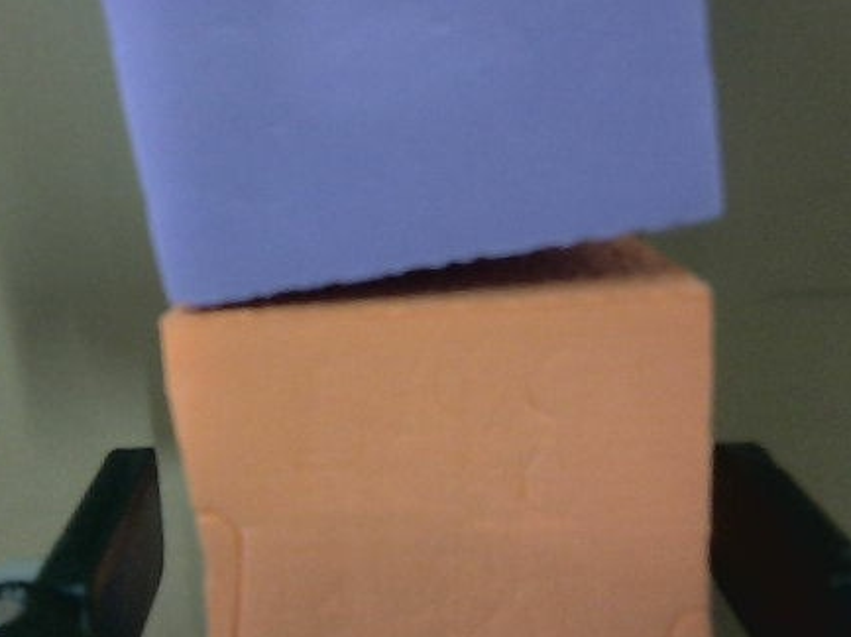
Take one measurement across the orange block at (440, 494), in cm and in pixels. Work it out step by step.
True size ≈ 5.7 cm
Opposite edges: (191, 494), (708, 494)
Size in the image = 708 - 191 = 517 px
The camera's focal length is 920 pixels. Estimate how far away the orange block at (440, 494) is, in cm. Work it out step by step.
Distance from the camera = focal length × true size / size in the image = 920 × 5.7 / 517 = 10.1 cm
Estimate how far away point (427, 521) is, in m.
0.103
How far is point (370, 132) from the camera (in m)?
0.092
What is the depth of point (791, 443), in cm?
16.2
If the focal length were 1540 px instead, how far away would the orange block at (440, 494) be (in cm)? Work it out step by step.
Distance from the camera = focal length × true size / size in the image = 1540 × 5.7 / 517 = 17.0 cm
